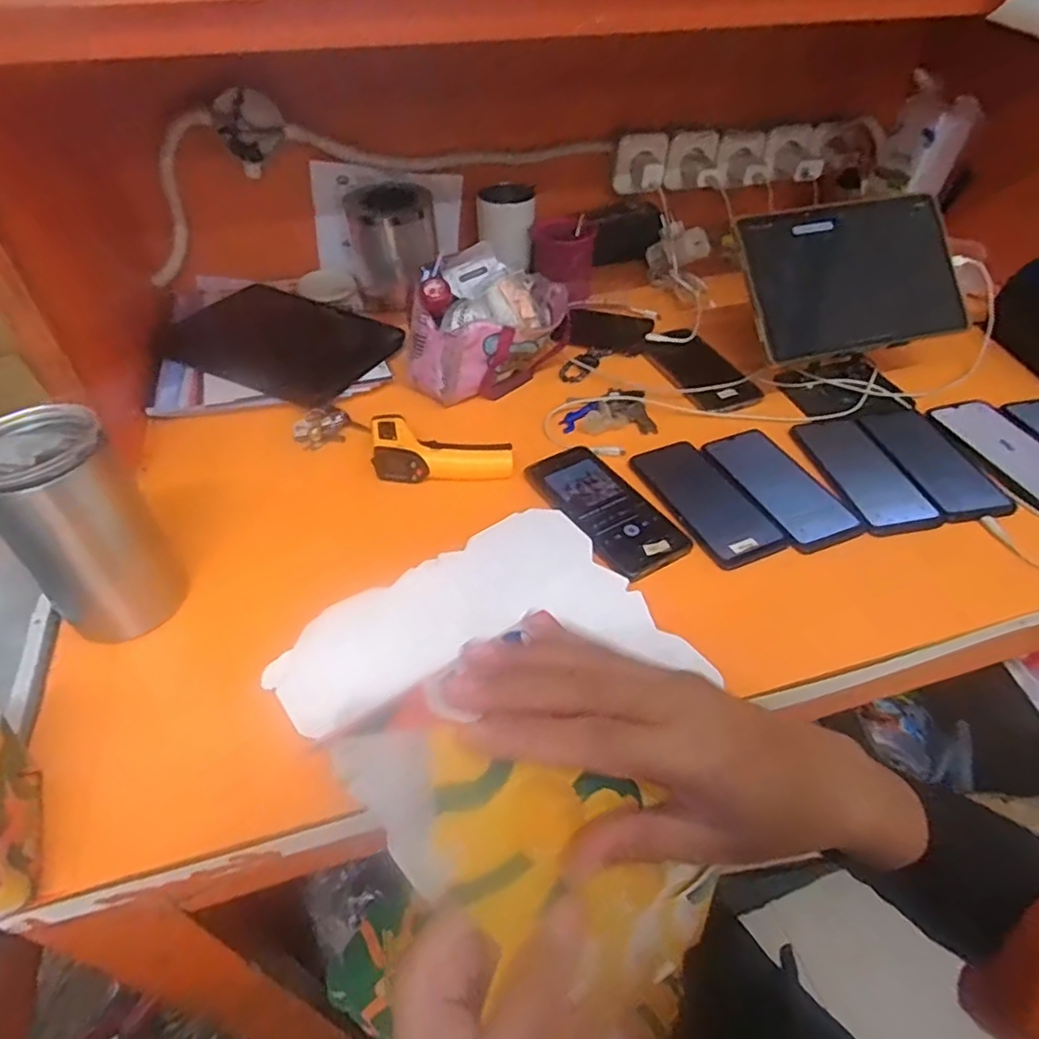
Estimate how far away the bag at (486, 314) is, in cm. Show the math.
Edge pixels: (511, 271), (438, 403)
Real size across the view ≈ 17.3 cm
Apparent size = √((511 - 438)² + (403 - 271)²) = 151 px
Focal length ≈ 630 px
Depth = focal length × real size / apparent size = 630 × 17.3 / 151 = 72.2 cm
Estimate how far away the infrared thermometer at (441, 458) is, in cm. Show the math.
Edge pixels: (371, 448), (512, 448)
Real size across the view ≈ 14.1 cm
Apparent size = 512 - 371 = 141 px
Depth = focal length × real size / apparent size = 630 × 14.1 / 141 = 63.0 cm
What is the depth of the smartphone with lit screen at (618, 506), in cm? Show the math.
Edge pixels: (548, 458), (663, 566)
Real size across the view ≈ 14.7 cm
Apparent size = √((663 - 548)² + (566 - 458)²) = 158 px
Depth = focal length × real size / apparent size = 630 × 14.7 / 158 = 58.6 cm
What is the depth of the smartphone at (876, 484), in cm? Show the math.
Edge pixels: (813, 422), (913, 531)
Real size across the view ≈ 14.4 cm
Apparent size = √((913 - 813)² + (531 - 422)²) = 148 px
Depth = focal length × real size / apparent size = 630 × 14.4 / 148 = 61.3 cm
